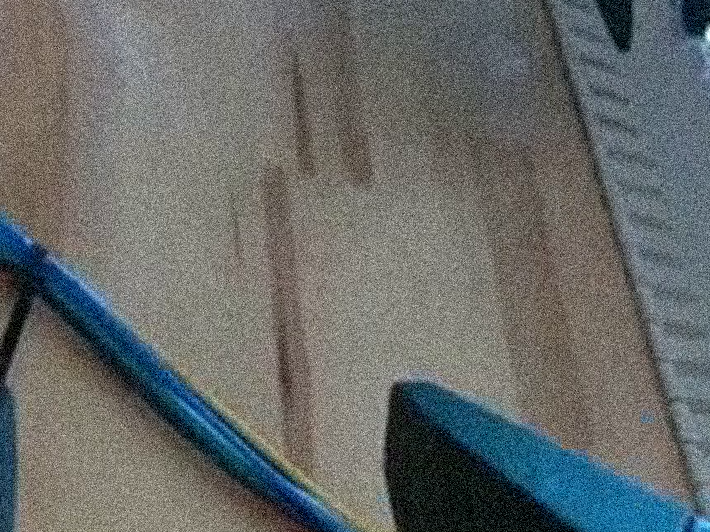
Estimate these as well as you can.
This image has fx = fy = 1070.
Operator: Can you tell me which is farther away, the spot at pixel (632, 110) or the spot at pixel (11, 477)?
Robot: the spot at pixel (632, 110)
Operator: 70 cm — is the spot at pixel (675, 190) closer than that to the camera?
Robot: yes
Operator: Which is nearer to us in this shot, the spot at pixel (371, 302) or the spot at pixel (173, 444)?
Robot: the spot at pixel (173, 444)
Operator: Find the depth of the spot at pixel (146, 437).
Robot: approx. 25.4 cm
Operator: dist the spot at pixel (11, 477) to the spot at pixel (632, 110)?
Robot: approx. 36.1 cm
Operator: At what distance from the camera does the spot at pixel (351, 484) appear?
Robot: approx. 28.8 cm
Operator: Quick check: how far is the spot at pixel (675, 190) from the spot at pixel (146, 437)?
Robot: approx. 22.9 cm
